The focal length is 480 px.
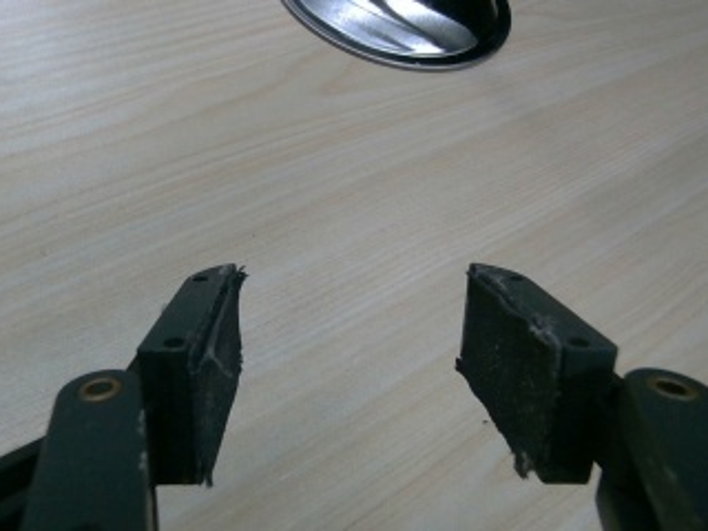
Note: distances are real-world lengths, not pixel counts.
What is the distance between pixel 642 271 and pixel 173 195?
211 millimetres

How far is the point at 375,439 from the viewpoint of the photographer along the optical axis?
0.524 feet

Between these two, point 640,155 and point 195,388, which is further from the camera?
point 640,155

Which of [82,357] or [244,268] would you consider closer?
[82,357]

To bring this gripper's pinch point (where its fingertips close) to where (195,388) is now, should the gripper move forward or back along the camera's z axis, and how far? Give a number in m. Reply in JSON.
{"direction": "back", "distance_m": 0.047}

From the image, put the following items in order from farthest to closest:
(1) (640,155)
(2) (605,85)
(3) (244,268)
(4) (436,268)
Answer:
(2) (605,85) > (1) (640,155) > (4) (436,268) > (3) (244,268)

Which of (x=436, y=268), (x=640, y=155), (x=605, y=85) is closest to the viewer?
(x=436, y=268)

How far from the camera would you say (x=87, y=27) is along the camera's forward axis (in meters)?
0.213

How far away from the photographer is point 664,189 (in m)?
0.265

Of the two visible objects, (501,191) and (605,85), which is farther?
(605,85)

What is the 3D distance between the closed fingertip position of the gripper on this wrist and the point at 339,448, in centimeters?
6.6

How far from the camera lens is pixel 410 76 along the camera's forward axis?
0.256 meters

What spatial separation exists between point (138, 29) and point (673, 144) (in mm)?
296

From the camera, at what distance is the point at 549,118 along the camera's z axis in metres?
0.270

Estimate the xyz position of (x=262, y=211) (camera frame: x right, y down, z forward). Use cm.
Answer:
(-3.7, -2.2, 19.0)

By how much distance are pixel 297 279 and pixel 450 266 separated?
0.065 metres

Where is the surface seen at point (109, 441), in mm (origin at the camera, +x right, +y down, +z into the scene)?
(-28, 20, 53)

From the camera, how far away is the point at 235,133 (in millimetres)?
206

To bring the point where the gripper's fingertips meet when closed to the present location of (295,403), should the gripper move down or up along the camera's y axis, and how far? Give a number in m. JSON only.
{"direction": "down", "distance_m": 0.038}

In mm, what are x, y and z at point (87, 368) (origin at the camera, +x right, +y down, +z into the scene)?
(-84, 32, 145)

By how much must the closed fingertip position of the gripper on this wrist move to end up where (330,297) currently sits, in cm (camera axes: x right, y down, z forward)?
(-0.9, 0.4, 6.7)

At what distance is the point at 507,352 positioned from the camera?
9.0 cm

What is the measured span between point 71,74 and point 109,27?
0.117 ft

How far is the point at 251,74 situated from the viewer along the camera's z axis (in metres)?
0.226

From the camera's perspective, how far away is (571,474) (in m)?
0.079

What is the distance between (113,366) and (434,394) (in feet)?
0.358

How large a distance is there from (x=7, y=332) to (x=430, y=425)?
14.2 cm
